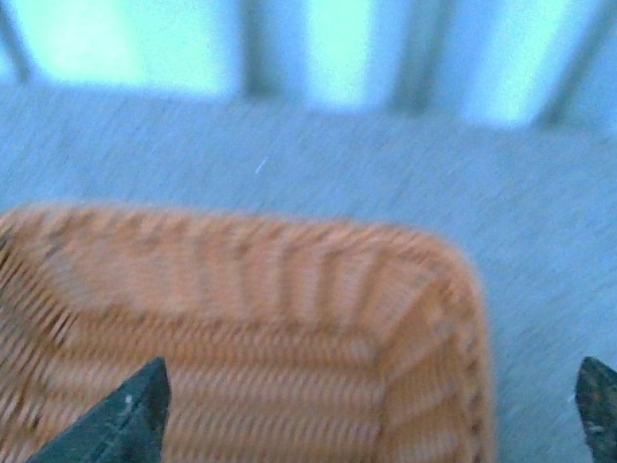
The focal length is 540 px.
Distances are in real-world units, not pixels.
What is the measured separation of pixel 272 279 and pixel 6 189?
211mm

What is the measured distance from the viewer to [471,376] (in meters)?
0.22

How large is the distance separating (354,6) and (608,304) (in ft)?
0.80

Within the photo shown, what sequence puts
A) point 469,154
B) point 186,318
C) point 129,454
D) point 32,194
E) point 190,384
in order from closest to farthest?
point 129,454 → point 190,384 → point 186,318 → point 32,194 → point 469,154

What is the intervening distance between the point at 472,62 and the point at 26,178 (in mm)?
322

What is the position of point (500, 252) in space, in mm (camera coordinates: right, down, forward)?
(122, 13, 337)

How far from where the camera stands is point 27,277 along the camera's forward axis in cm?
26.9

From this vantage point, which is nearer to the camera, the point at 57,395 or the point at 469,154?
the point at 57,395

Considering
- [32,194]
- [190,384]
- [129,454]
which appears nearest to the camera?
[129,454]

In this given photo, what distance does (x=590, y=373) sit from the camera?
0.10m

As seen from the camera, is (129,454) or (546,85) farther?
(546,85)

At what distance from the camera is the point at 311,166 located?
1.233 ft

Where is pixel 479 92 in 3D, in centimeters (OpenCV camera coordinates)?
(12.8, -10.4, 40.1)

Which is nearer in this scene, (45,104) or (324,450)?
(324,450)

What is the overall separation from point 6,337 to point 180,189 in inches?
5.70

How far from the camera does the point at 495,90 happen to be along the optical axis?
1.287ft

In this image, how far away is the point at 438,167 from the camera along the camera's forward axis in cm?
37.8

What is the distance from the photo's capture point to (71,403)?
0.869 ft

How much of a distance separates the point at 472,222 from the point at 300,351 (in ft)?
0.48

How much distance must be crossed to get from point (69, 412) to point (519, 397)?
23.3cm

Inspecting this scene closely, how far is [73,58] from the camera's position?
0.41m

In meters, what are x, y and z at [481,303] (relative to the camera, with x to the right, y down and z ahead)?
(0.076, 0.032, 0.233)

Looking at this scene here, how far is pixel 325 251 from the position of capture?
25.6cm
